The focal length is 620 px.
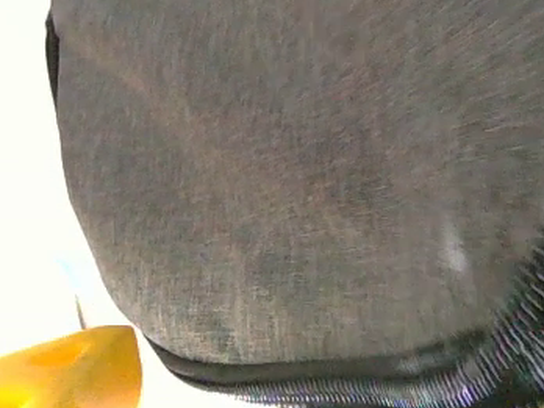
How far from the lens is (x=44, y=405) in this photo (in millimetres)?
72

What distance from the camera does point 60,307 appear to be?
54.8 cm

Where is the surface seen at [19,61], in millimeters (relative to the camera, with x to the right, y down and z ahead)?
(-179, -102, 441)

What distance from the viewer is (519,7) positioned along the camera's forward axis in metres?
0.11

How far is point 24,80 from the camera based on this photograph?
1.466 feet

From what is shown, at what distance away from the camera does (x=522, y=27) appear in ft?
0.36

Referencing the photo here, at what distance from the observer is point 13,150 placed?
527mm

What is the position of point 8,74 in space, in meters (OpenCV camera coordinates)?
(-0.198, -0.098, 0.468)

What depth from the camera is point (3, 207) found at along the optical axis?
0.62 meters

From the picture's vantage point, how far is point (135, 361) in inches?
3.88

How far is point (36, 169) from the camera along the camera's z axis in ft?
1.63
